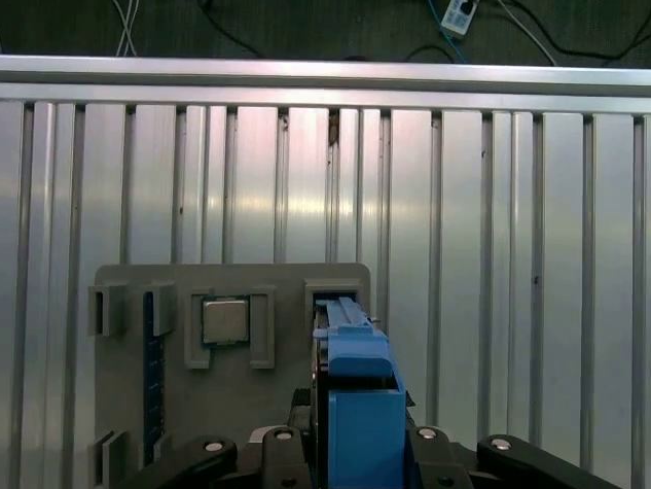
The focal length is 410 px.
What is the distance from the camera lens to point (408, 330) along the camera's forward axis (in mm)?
313

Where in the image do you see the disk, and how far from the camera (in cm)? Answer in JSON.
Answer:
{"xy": [355, 389], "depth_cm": 11.6}

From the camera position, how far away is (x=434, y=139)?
326 mm

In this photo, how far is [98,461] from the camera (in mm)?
279

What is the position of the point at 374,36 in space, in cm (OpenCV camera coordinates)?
(14.2, -59.6, 117.4)

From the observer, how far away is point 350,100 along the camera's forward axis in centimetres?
32.0

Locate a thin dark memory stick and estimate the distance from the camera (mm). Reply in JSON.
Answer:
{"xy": [152, 380], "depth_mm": 285}

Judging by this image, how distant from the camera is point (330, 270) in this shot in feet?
1.005

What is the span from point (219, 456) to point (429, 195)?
0.848ft

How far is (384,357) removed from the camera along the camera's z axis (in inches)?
4.56

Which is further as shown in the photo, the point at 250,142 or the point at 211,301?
the point at 250,142

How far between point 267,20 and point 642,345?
119.6 cm

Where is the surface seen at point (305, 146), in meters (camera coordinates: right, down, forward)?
(-0.015, -0.076, 0.319)

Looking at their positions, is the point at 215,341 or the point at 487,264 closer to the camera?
the point at 215,341

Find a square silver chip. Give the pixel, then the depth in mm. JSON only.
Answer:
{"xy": [226, 320], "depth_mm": 294}

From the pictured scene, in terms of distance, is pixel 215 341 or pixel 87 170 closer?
pixel 215 341

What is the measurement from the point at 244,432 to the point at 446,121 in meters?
0.283

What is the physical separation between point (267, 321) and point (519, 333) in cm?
19.4

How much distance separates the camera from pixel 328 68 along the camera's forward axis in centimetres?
32.0

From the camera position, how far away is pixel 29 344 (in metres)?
0.309
